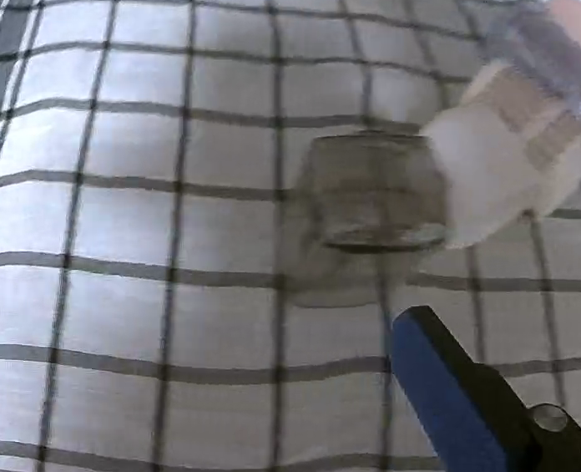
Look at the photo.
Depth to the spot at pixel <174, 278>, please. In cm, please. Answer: Approx. 27.0 centimetres.
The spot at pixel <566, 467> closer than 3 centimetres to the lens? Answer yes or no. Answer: No.
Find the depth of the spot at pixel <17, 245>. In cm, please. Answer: Approx. 26.1 centimetres.
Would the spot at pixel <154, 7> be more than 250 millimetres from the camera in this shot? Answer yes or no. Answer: Yes.
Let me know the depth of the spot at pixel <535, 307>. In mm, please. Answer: Approx. 296 millimetres.
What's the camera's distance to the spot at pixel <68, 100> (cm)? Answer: Approx. 29.9 centimetres.
